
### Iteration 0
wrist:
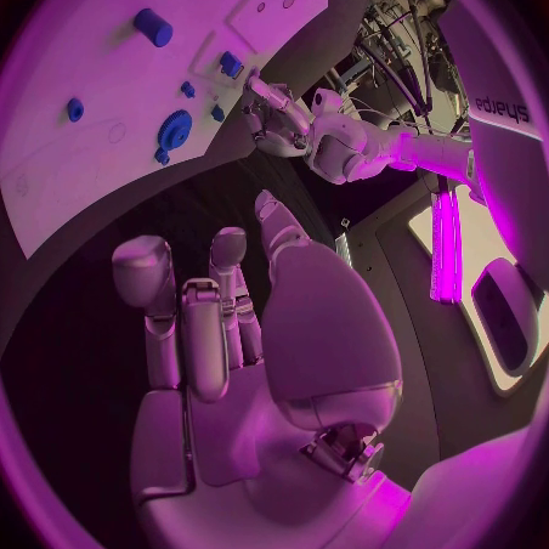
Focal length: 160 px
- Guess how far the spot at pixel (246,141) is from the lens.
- 0.53 meters.
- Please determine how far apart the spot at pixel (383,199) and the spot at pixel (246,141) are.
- 2.74 meters.
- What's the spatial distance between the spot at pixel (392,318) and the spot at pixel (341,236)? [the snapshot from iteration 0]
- 1.60 meters.

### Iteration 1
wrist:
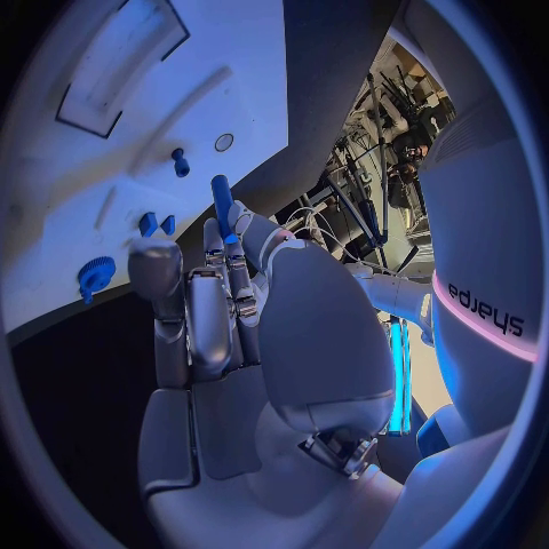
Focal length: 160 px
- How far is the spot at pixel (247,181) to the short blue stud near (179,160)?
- 0.17 meters.
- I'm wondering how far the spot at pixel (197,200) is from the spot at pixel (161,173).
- 0.09 meters.
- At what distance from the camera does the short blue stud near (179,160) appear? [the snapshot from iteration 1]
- 0.11 meters.
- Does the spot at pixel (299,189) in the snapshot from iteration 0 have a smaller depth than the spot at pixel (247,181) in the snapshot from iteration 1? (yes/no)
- No.

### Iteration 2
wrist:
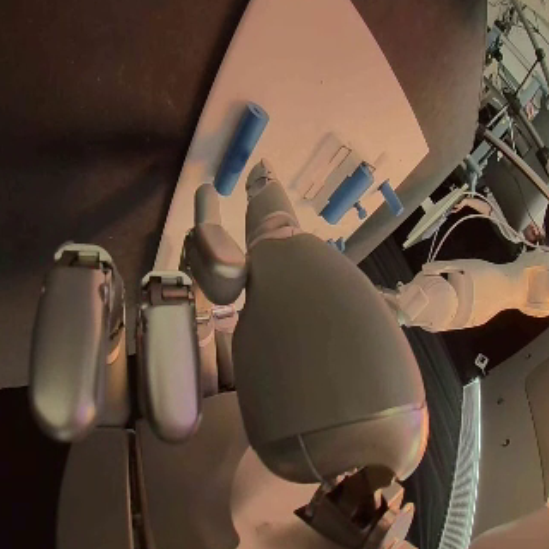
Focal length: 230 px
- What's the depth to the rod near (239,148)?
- 0.12 meters.
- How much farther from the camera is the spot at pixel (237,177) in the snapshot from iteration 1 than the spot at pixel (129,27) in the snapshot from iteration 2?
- 0.16 meters.
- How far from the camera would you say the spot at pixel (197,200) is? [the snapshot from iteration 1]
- 0.21 meters.
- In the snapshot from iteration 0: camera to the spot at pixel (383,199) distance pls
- 2.33 meters.
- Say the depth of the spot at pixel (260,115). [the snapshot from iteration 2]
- 0.11 meters.
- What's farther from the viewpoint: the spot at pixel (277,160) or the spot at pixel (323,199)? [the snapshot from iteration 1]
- The spot at pixel (323,199).
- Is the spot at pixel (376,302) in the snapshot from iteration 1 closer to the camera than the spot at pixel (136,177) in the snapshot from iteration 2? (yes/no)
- No.
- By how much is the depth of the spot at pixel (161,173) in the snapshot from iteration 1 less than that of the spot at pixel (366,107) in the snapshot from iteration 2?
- 0.05 meters.
